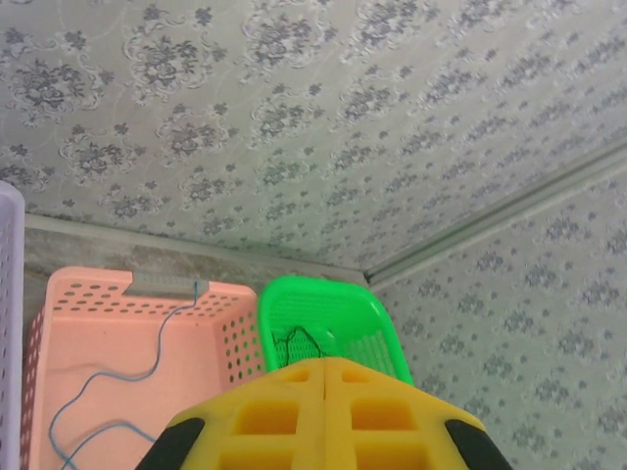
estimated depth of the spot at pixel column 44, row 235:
38 centimetres
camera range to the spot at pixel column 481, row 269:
72 centimetres
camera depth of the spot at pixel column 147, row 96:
31 centimetres
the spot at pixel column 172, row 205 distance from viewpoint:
45 centimetres
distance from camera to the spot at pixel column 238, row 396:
7 centimetres
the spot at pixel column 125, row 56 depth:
28 centimetres
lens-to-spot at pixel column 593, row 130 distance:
55 centimetres
